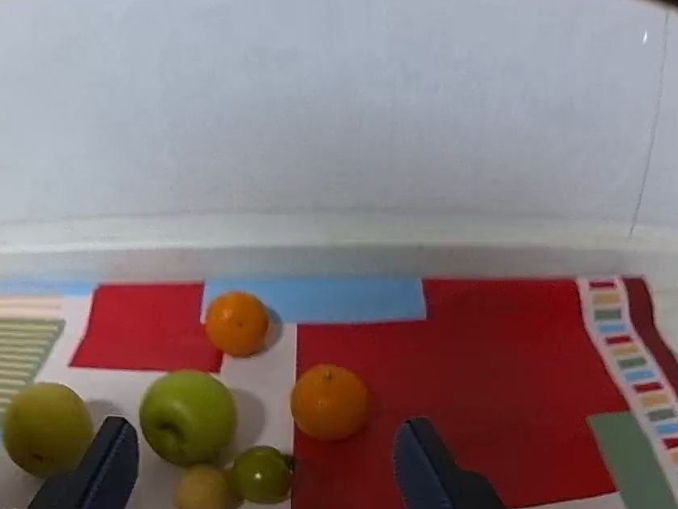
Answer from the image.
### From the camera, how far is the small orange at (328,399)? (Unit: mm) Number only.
245

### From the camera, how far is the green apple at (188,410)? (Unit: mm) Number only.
226

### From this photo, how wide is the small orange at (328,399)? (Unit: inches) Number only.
1.6

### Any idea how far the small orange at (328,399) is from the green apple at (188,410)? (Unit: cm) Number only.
7.0

